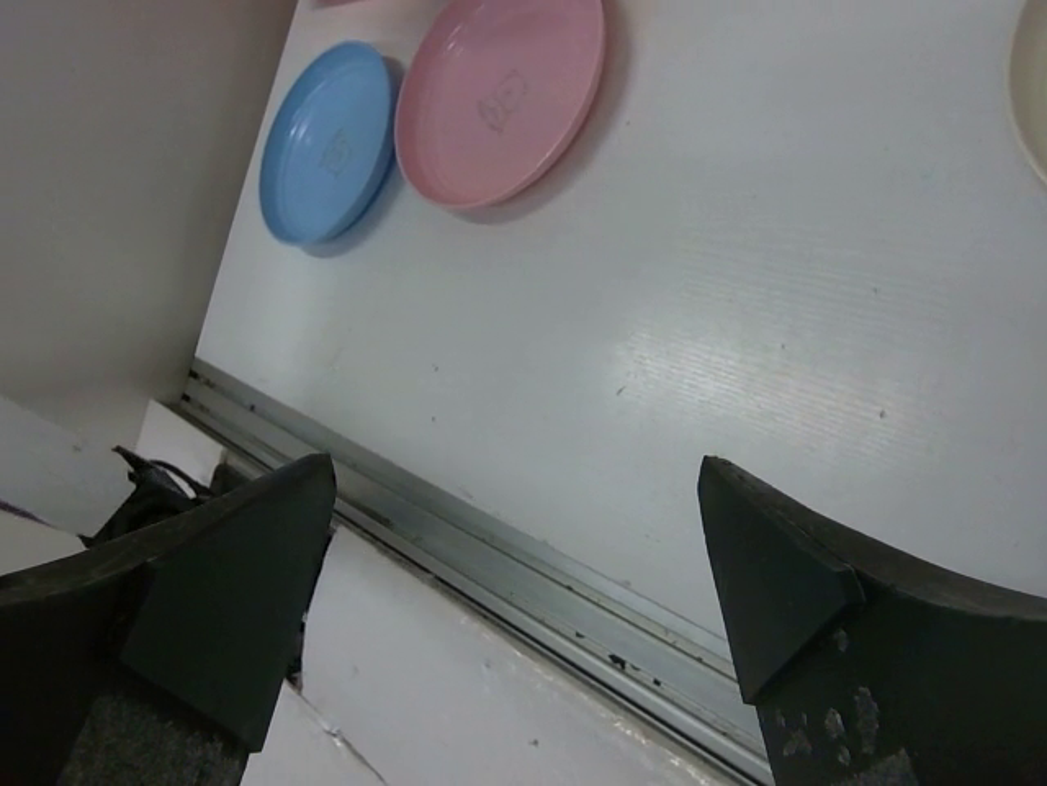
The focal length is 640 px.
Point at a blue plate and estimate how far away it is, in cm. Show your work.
Pixel: (329, 146)
Opposite edges: (308, 244), (352, 42)
Apparent size = √((352 − 308)² + (244 − 42)²) = 207 px
Actual size ≈ 19.3 cm
Distance from the camera = focal length × actual size ÷ apparent size = 640 × 19.3 ÷ 207 = 59.7 cm
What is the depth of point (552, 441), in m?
0.419
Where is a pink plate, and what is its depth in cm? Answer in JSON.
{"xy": [503, 77], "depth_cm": 49.6}
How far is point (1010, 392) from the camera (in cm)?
27.8
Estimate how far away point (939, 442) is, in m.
0.291
